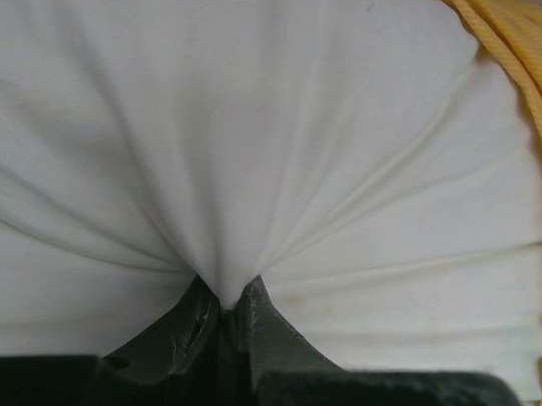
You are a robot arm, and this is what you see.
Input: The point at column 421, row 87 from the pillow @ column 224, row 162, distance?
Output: ~8.5 cm
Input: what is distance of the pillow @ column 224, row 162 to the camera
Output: ~14.4 cm
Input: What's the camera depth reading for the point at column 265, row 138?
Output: ~14.9 cm
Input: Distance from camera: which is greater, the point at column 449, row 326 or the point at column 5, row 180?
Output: the point at column 449, row 326
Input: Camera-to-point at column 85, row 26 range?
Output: ~13.8 cm
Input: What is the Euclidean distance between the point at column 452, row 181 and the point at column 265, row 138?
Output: ~8.3 cm
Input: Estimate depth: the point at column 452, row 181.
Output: ~18.0 cm
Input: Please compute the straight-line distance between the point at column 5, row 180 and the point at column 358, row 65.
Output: ~13.0 cm
